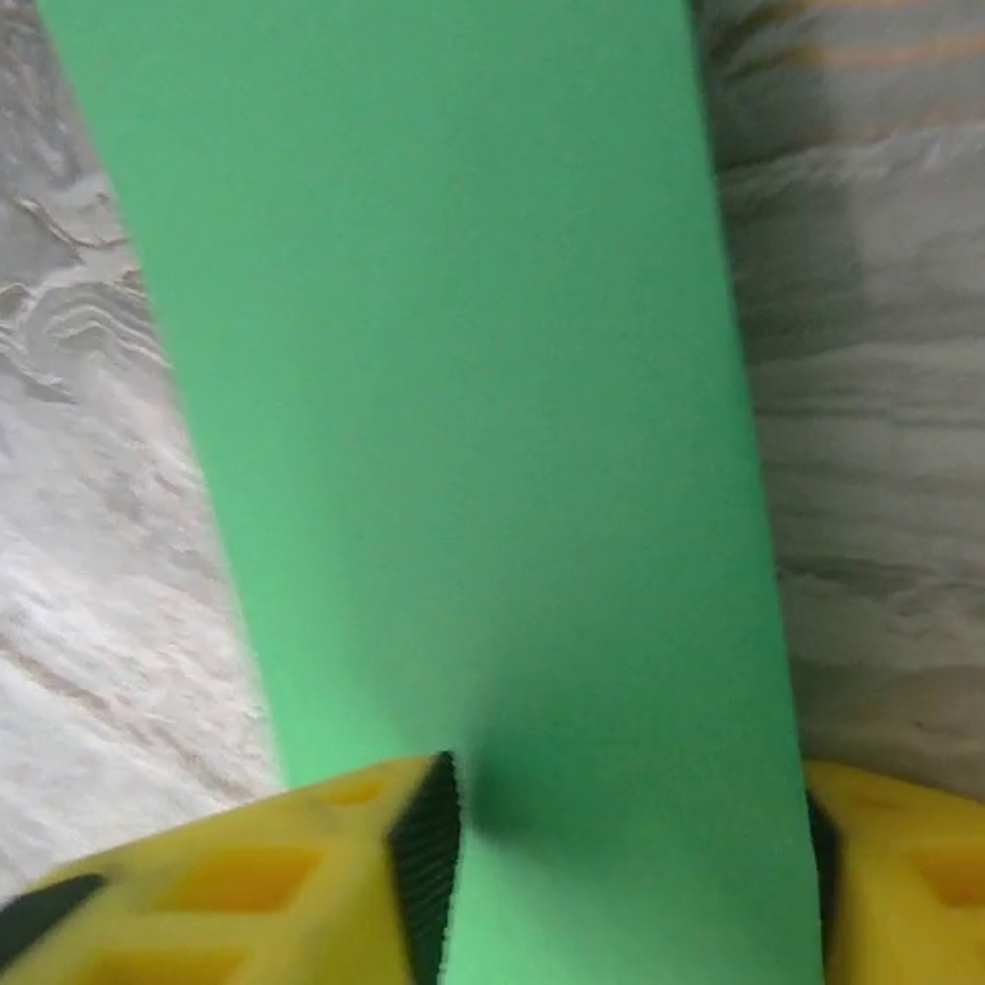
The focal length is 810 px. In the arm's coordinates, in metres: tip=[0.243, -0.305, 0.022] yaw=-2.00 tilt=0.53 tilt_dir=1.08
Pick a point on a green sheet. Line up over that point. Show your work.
Green sheet: pixel (423, 224)
Going straight down, the gripper lands at: (616, 796)
Offset right in the picture ~ -0.021 m
Offset up in the picture ~ 0.062 m
Picture right, in the arm's axes = (cos(yaw), sin(yaw)) = (cos(-2.00), sin(-2.00)) = (-0.416, -0.909)
Picture up, in the arm's axes = (-sin(yaw), cos(yaw)) = (0.909, -0.416)
Move = offset right * picture right + offset up * picture up = -0.021 * (-0.416, -0.909) + 0.062 * (0.909, -0.416) = (0.065, -0.007) m
Goal = tip + move = (0.243, -0.305) + (0.065, -0.007) = (0.308, -0.312) m
Distance to move = sqrt(0.065**2 + (-0.007)**2) = 0.065 m
Lined up before moving (within 0.02 m)? 0.065 >= 0.02, so no
